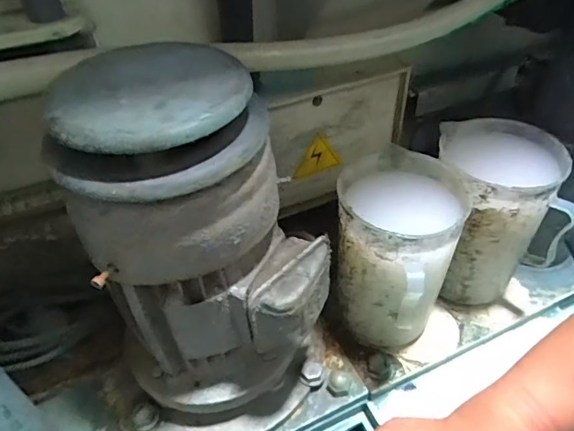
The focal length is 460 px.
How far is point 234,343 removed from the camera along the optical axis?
427mm

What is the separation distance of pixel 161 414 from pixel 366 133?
1.334 ft

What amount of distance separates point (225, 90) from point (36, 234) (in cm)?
32.6

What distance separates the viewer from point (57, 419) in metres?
0.50

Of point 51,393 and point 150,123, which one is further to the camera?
point 51,393

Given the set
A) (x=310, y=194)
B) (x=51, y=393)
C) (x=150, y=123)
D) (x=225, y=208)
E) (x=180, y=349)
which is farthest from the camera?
(x=310, y=194)

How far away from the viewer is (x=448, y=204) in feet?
1.67

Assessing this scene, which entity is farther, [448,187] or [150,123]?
[448,187]

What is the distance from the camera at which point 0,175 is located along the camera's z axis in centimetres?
49.2

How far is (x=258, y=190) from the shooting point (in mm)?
348

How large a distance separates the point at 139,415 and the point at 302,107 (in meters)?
0.37

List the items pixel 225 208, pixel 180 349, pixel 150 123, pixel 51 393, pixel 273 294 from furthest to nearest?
pixel 51 393
pixel 180 349
pixel 273 294
pixel 225 208
pixel 150 123

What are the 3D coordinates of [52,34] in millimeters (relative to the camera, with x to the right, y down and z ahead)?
(-191, -147, 383)

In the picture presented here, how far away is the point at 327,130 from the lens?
1.851ft

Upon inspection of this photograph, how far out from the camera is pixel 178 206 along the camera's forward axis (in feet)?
1.01

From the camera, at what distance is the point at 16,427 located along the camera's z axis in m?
0.41

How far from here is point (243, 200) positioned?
1.092 feet

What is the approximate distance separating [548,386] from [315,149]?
0.36 meters

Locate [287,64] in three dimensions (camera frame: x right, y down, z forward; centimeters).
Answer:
(0.0, -14.1, 43.3)

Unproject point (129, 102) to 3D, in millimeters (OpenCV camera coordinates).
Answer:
(-103, -74, 306)

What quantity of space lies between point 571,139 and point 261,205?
370 millimetres

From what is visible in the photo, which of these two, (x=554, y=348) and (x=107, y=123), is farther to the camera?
(x=554, y=348)

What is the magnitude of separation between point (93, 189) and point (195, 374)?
249 mm
